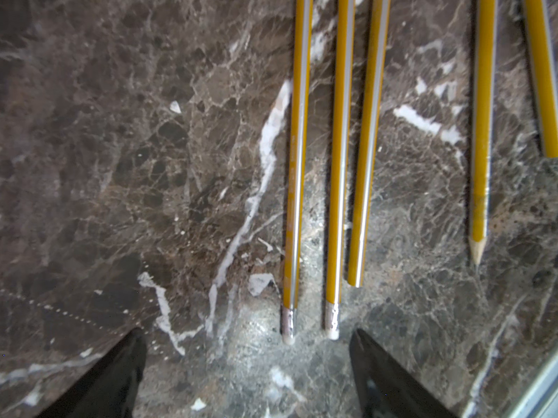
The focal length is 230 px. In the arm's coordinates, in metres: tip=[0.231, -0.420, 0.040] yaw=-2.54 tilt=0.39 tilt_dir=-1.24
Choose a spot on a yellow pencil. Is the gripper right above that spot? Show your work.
Yellow pencil: pixel (364, 212)
Going straight down, the gripper lands at: (240, 305)
Gap right in the image: about 0.061 m
Gap up in the image: about 0.047 m
Image right, in the arm's axes = (cos(yaw), sin(yaw)) = (cos(-2.54), sin(-2.54)) = (-0.824, -0.566)
Image up, in the arm's axes = (-sin(yaw), cos(yaw)) = (0.566, -0.824)
Move = gap right * image right + gap up * image up = 0.061 * (-0.824, -0.566) + 0.047 * (0.566, -0.824) = (-0.024, -0.073) m
Target = tip + move = (0.231, -0.420) + (-0.024, -0.073) = (0.207, -0.493) m
Length of the move = sqrt((-0.024)^2 + (-0.073)^2) = 0.077 m
Lined up (within 0.02 m)? 0.077 >= 0.02, so no
